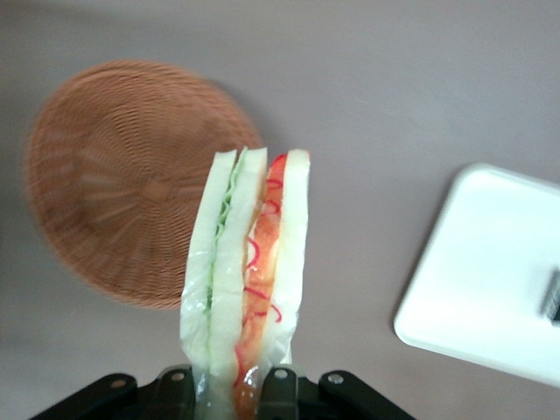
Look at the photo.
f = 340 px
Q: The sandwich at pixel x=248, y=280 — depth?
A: about 5.3 in
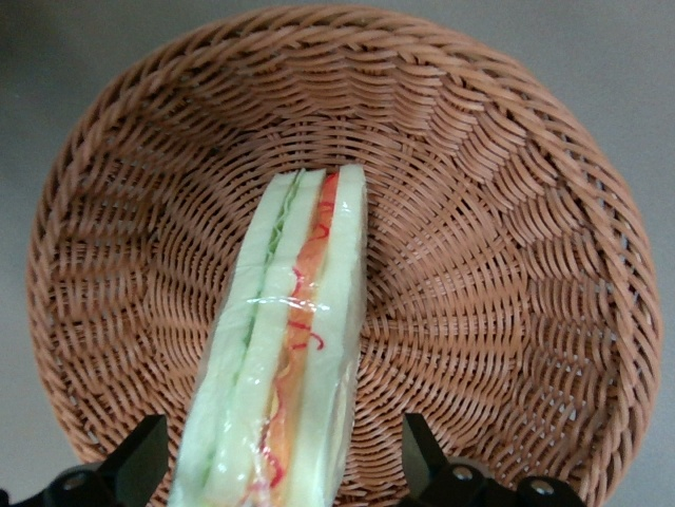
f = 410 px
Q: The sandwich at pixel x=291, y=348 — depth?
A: about 5.5 in
